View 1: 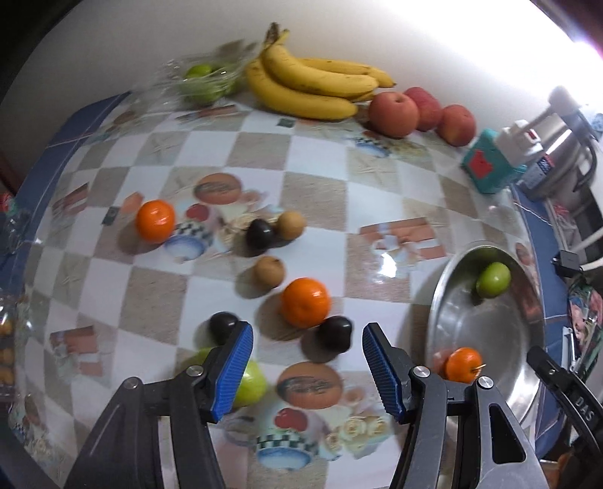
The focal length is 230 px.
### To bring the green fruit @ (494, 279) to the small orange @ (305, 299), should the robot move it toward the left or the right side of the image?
left

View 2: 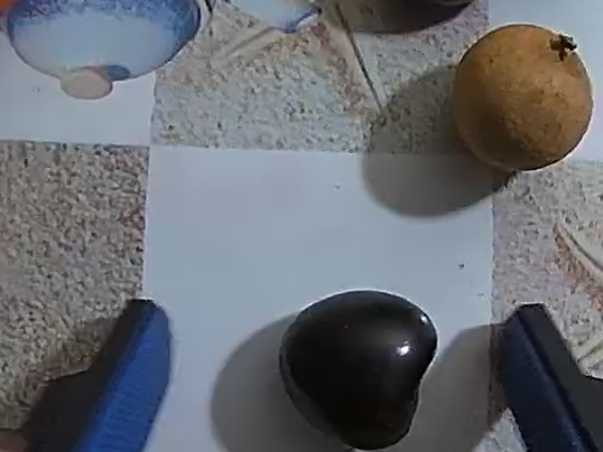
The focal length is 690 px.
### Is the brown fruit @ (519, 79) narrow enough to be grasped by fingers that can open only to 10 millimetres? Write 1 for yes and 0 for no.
0

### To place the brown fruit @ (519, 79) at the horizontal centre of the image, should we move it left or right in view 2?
left

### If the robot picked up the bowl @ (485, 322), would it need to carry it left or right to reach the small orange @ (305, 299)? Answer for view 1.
left

